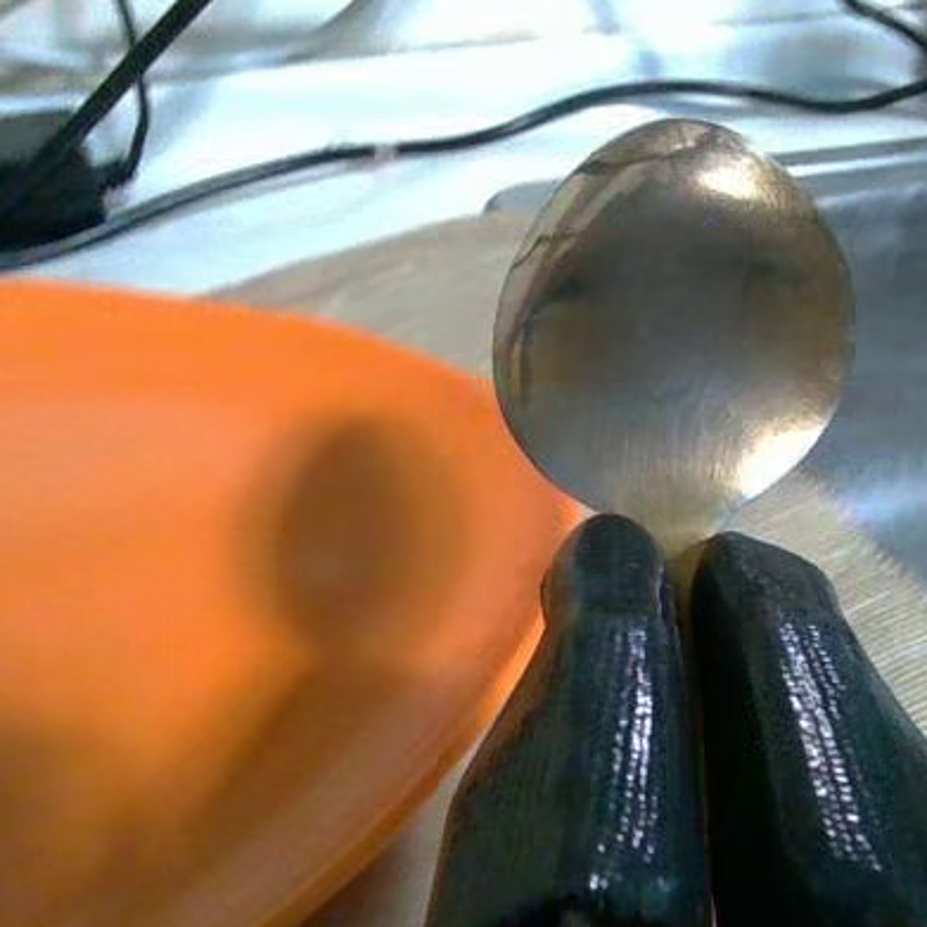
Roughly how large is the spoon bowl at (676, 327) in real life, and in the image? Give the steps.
Physical size ≈ 4.6 cm
Edge pixels: (574, 494), (777, 165)
Apparent size = sqrt((777 - 574)^2 + (494 - 165)^2) = 387 px
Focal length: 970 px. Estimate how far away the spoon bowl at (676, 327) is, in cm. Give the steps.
Depth = focal length * physical size / apparent size = 970 * 4.6 / 387 = 11.5 cm
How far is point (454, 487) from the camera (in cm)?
21.3
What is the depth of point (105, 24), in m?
0.349
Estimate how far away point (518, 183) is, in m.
0.384
